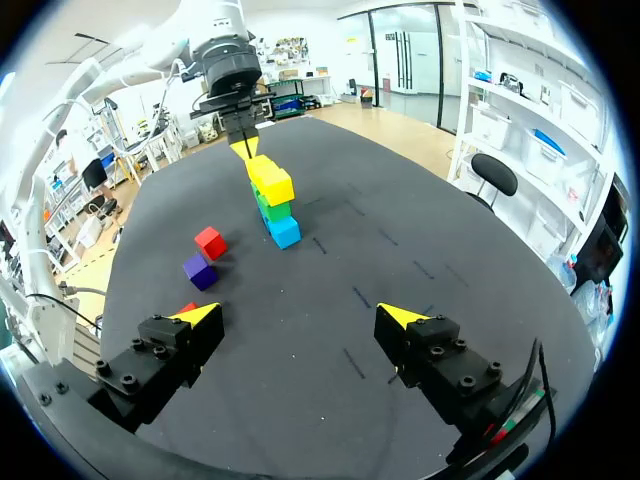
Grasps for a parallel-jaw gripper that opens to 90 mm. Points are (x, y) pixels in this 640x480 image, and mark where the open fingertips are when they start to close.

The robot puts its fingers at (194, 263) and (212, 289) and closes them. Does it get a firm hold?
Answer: Yes

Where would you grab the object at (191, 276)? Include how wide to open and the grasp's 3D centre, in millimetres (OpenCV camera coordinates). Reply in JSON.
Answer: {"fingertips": [[187, 286], [218, 264]], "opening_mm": 52, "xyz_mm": [-133, 55, 246]}

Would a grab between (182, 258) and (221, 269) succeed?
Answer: No

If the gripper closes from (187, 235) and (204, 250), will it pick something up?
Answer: No

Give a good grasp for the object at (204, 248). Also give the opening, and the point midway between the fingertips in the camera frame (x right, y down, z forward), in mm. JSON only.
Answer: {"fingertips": [[191, 253], [234, 235]], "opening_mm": 71, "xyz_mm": [-136, 17, 286]}

